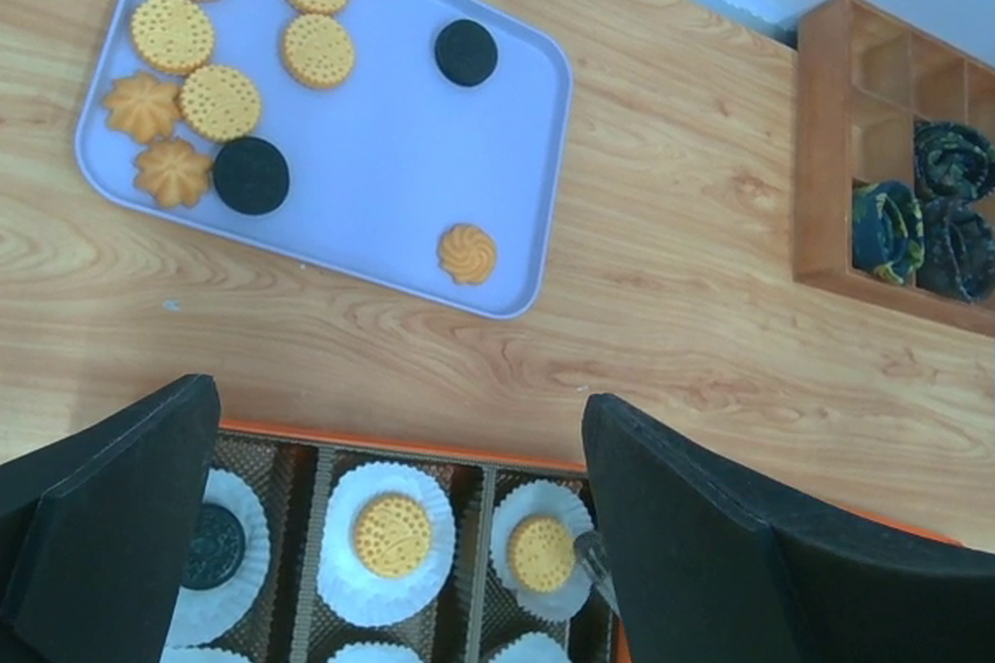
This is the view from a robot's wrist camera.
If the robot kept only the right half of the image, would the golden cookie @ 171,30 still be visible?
no

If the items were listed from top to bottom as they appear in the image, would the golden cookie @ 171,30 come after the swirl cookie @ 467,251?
no

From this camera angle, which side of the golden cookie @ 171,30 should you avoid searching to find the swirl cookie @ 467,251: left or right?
left

